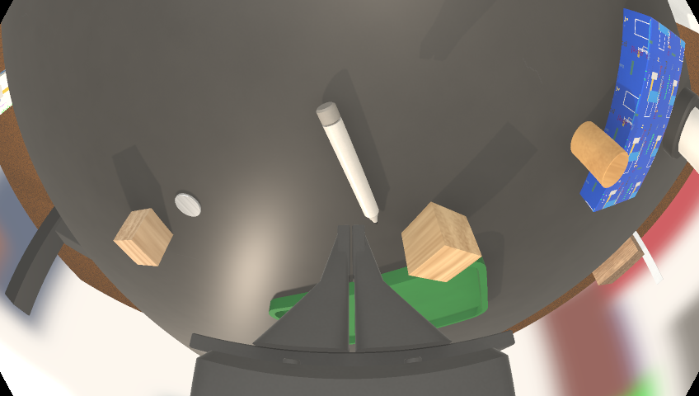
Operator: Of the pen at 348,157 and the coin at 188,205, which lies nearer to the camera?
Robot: pen
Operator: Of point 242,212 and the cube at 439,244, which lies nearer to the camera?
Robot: cube at 439,244
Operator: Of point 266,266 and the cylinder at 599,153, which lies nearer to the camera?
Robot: cylinder at 599,153
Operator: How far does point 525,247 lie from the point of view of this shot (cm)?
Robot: 20.4
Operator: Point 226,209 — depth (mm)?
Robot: 162
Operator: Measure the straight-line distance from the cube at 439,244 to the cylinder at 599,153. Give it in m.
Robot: 0.125
